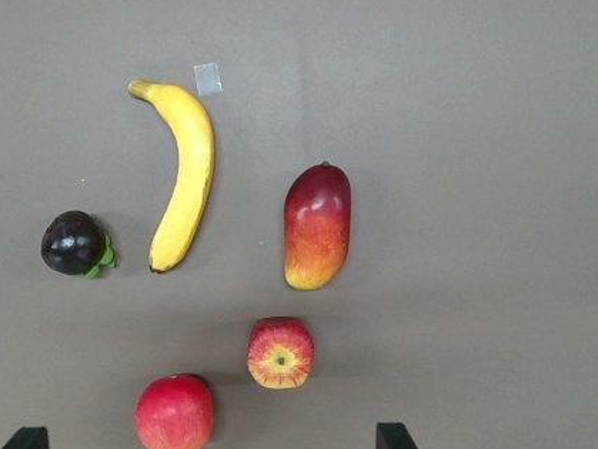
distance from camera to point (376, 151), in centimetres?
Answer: 56.0
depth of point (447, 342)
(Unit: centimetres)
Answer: 58.1
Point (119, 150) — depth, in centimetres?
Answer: 54.6
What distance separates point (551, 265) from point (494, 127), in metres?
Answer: 0.151
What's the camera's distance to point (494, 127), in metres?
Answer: 0.563
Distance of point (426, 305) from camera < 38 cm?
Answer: no
